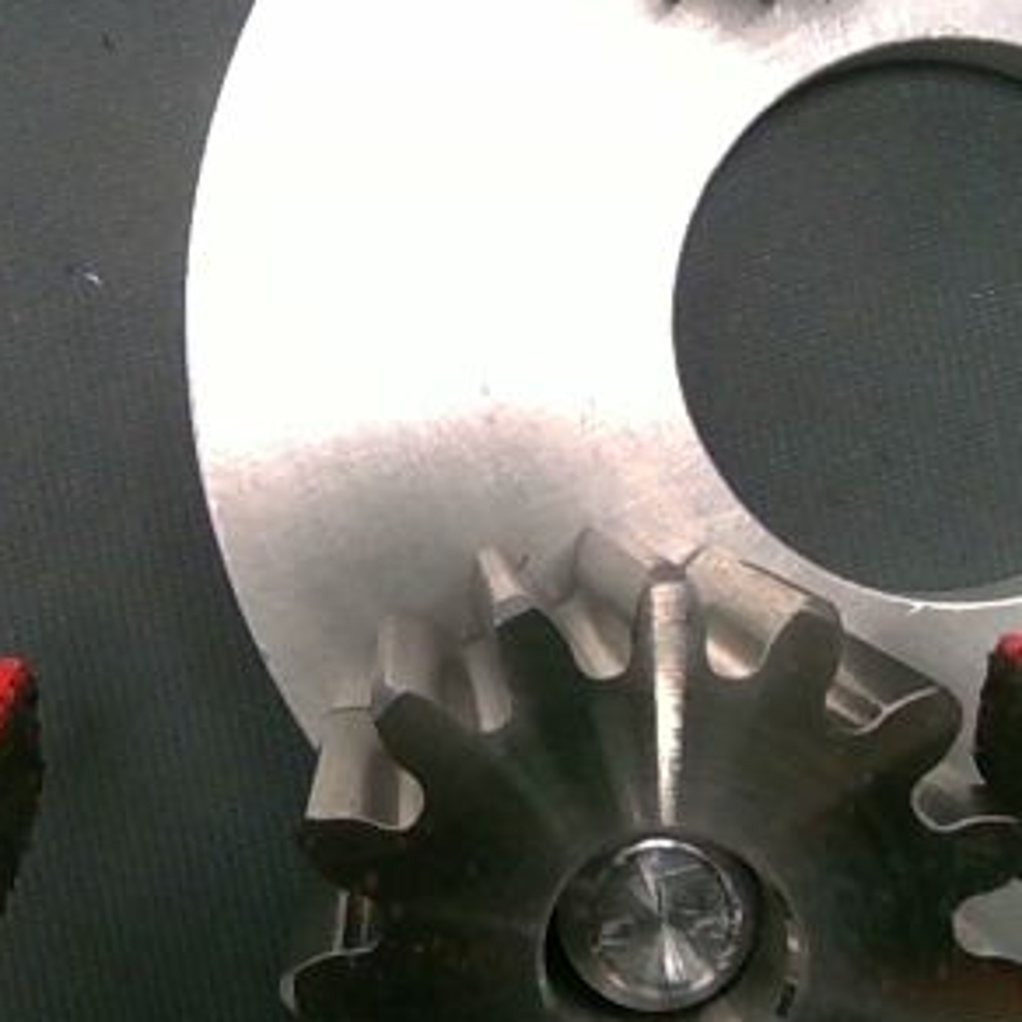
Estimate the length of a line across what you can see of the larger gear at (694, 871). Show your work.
Real size ≈ 4.5 cm
Endpoints: (323, 871), (1016, 871)
Size in pixels = 1016 - 323 = 693 px
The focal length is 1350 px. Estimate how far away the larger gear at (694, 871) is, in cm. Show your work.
Distance = focal length * real size / size in pixels = 1350 * 4.5 / 693 = 8.8 cm
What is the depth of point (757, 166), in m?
0.13
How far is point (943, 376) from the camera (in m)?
0.13
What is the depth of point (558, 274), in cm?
12.5
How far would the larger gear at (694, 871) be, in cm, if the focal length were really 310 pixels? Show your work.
Distance = focal length * real size / size in pixels = 310 * 4.5 / 693 = 2.0 cm
